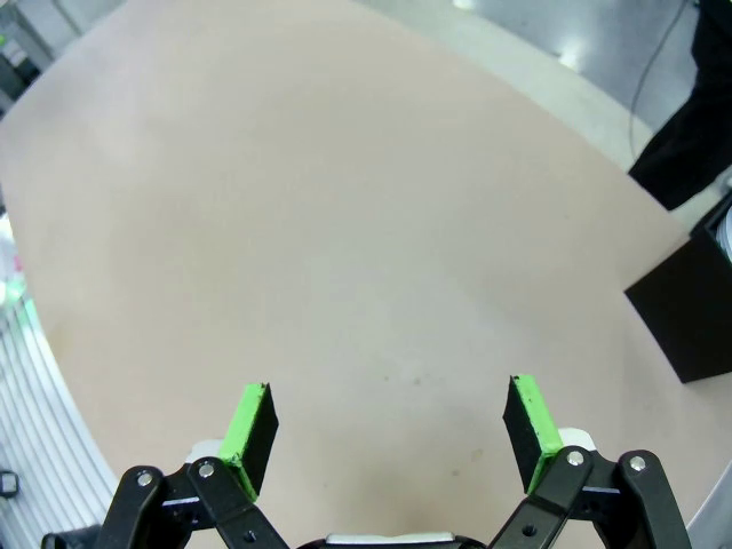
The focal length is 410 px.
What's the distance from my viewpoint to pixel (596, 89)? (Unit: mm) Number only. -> 1461
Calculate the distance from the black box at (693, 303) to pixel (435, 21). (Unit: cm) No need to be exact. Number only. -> 194
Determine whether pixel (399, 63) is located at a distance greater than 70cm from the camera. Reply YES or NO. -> NO
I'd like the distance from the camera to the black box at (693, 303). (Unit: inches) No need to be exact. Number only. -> 9
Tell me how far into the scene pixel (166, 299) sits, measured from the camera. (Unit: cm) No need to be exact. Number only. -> 39
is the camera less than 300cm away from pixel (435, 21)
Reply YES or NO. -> YES
